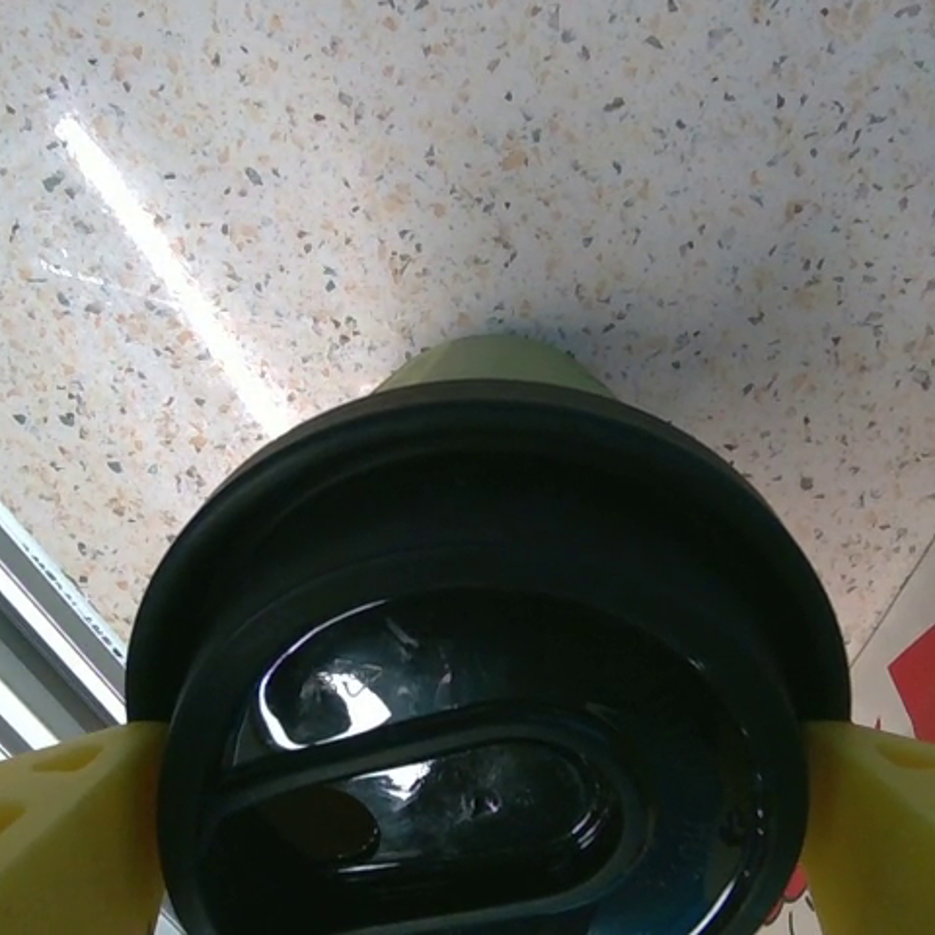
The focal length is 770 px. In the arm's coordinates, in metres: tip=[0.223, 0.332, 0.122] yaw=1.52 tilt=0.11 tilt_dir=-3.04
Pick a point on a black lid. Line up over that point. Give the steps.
Black lid: at (470, 643)
Spot straight below the gripper: (483, 758)
Gap right in the image ~ -0.001 m
Gap up in the image ~ 0.021 m
Image right, in the arm's axes = (cos(yaw), sin(yaw)) = (cos(1.52), sin(1.52)) = (0.051, 0.999)
Image up, in the arm's axes = (-sin(yaw), cos(yaw)) = (-0.999, 0.051)
Move = gap right * image right + gap up * image up = -0.001 * (0.051, 0.999) + 0.021 * (-0.999, 0.051) = (-0.021, 0.000) m
Goal = tip + move = (0.223, 0.332) + (-0.021, 0.000) = (0.202, 0.332) m
Length of the move = sqrt((-0.021)**2 + 0.000**2) = 0.021 m
Lined up to begin with (within 0.02 m)? 0.021 >= 0.02, so no
